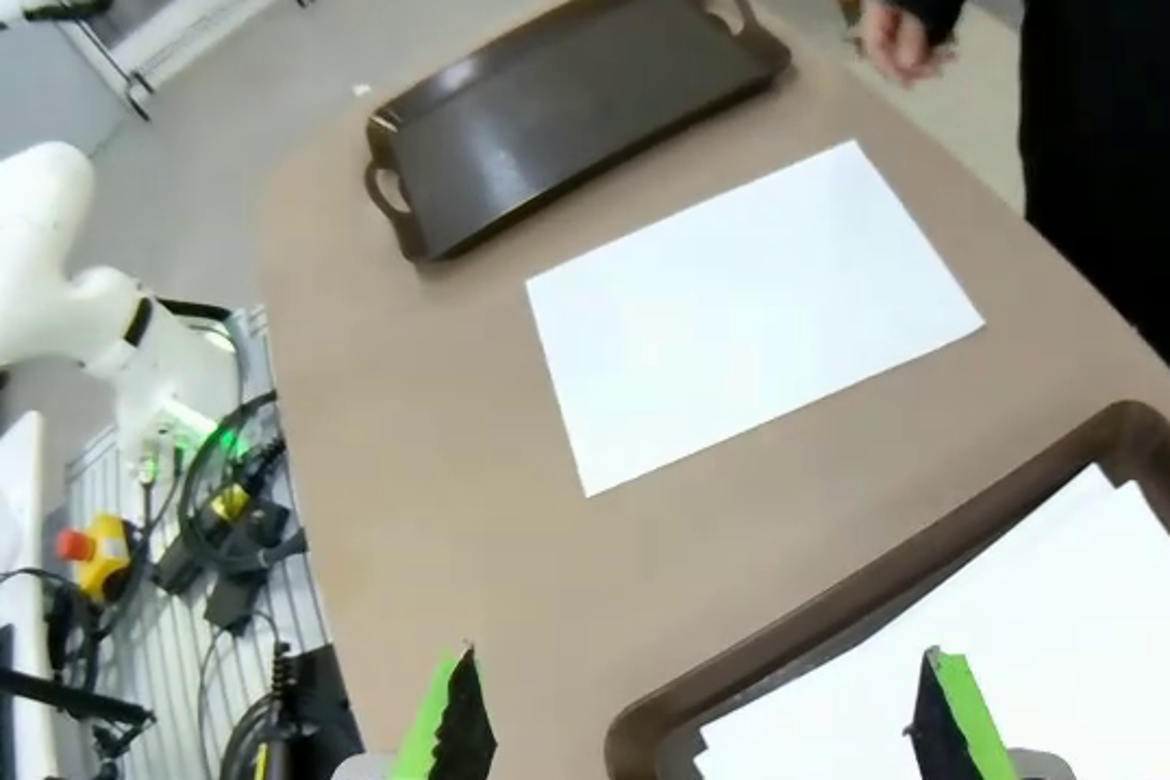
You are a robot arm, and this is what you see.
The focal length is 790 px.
The longest visible dimension of the sheet is 0.296m.
Of the sheet and the empty tray, the camera is farther from the empty tray.
In the real scene, the sheet at (749,309) and the empty tray at (575,96) are separated by 0.333m, point to point.
